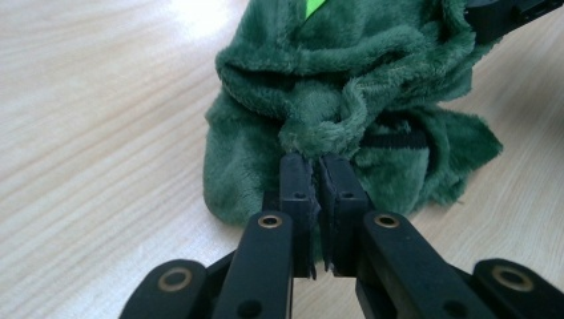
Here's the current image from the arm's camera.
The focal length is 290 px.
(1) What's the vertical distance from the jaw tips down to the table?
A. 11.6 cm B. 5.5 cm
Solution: B
